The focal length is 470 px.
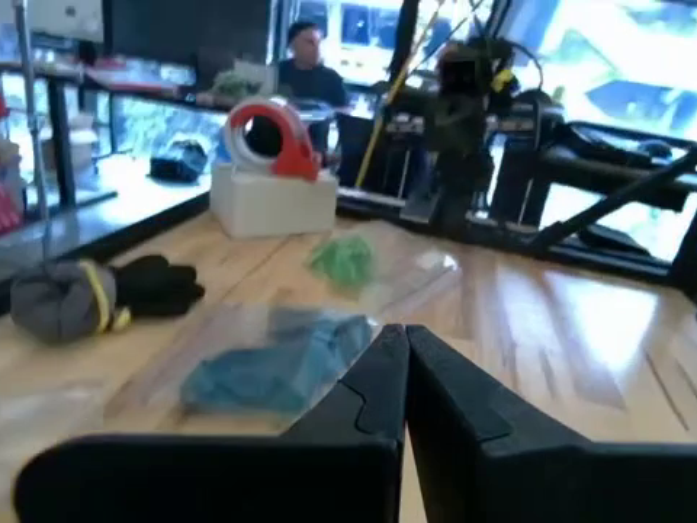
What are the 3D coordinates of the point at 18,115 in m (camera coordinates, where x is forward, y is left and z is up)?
(1.544, 1.070, 0.473)

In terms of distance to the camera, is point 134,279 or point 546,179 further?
point 546,179

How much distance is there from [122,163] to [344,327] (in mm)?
3899

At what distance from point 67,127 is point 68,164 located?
239 millimetres

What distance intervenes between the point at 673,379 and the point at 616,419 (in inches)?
4.31

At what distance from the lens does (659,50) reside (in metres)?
2.38

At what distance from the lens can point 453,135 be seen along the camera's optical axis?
0.51 metres

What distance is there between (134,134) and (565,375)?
397.0cm

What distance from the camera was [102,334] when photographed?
402mm

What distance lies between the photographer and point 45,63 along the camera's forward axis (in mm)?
2467

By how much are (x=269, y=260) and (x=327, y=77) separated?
255.9cm

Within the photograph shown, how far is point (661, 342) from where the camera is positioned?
1.645ft

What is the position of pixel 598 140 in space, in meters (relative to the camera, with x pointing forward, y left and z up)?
(1.173, -0.638, 0.309)

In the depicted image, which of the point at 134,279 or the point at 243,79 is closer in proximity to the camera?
the point at 134,279

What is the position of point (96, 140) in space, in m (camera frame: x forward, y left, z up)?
(3.566, 1.887, 0.909)

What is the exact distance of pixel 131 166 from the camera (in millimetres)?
3761

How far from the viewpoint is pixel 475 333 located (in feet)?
1.56

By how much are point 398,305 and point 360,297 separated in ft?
0.14

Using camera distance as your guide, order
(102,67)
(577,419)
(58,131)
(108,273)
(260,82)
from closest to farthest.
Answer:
1. (577,419)
2. (108,273)
3. (260,82)
4. (102,67)
5. (58,131)

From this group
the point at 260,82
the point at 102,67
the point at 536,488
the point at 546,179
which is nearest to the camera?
the point at 536,488

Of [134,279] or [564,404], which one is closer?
[564,404]

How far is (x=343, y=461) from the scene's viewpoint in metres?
0.04

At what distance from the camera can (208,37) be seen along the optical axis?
284.8 cm
